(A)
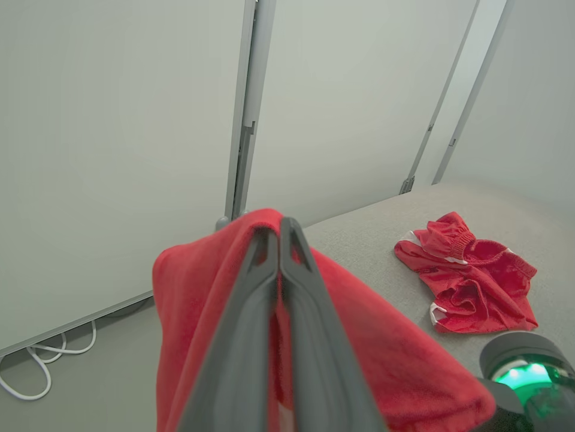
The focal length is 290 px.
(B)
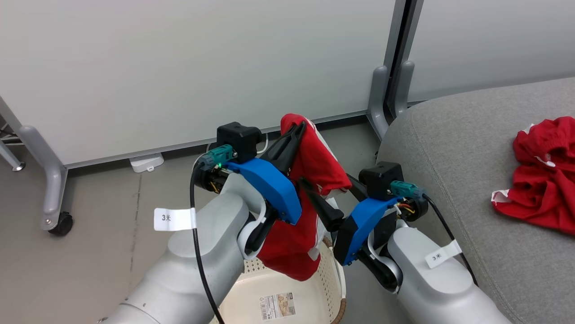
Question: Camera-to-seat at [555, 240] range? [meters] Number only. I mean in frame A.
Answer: 0.742

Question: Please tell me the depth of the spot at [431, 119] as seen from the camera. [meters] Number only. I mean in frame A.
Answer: 1.387

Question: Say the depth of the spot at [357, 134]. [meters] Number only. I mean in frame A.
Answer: 1.051

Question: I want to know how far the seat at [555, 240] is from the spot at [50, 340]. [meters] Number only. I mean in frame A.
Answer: 1.272

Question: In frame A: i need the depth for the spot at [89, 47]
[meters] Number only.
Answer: 0.437

